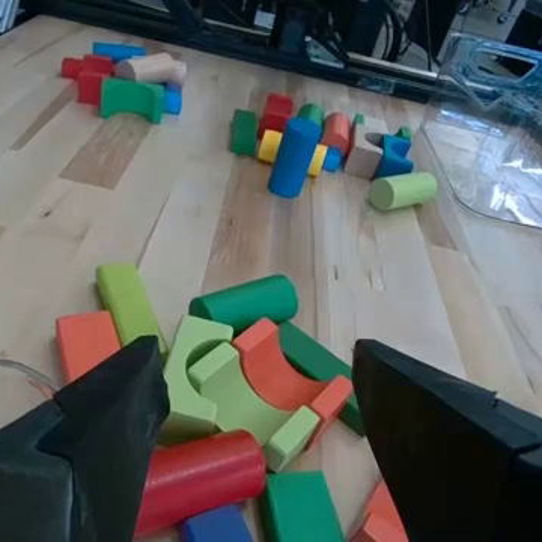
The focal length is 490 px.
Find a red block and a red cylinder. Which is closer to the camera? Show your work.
Red block: at (91, 80), depth ≈ 48.6 cm
Red cylinder: at (208, 473), depth ≈ 20.0 cm
Compare the depths: 20.0 < 48.6
Answer: red cylinder
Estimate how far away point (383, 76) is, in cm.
70.6
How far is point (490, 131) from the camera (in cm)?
63.4
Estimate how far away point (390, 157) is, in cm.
46.7
